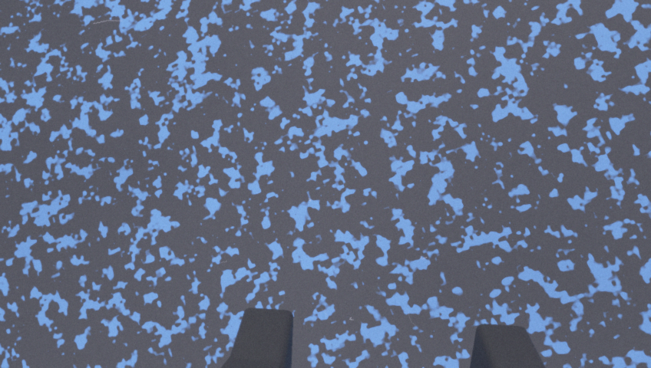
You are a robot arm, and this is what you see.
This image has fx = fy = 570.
How far is the point at x=235, y=113 from where the picture was taken?
[A] 0.220m [B] 0.420m
[A]
Guess how far the point at x=550, y=100 is from the lens.
[A] 0.201m [B] 0.342m
[A]
For this image, determine the depth of the point at x=631, y=319.
[A] 0.187m [B] 0.110m
[A]
